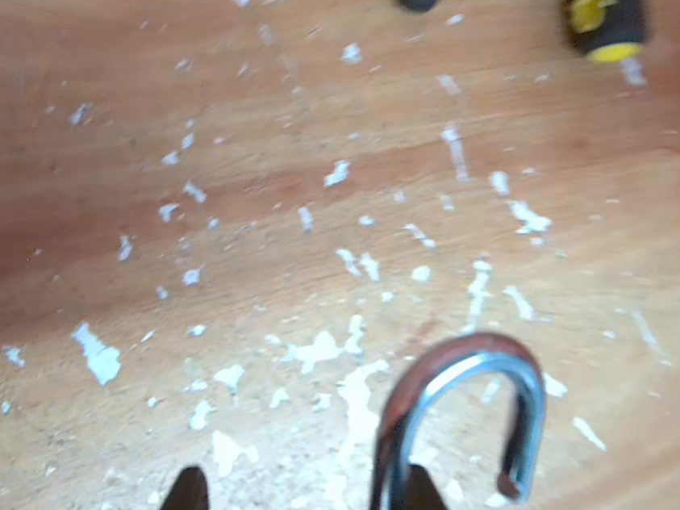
Input: Is pixel 531,97 more distant from the camera than 20 inches? Write 1 for yes and 0 for no.
Output: 0
Input: Depth reading at pixel 421,500? No need to be exact. Spell it out.
Output: Four inches.
Input: Depth to pixel 590,209, please. No need to be exact. Spell it out.
Output: Ten inches.
Input: Quick one: depth of pixel 603,1? No need to be exact. Spell it out.
Output: Nine inches.
Input: So how far away from us is pixel 34,474 in this picture? No need to be exact. Spell it out.
Output: Seven inches.
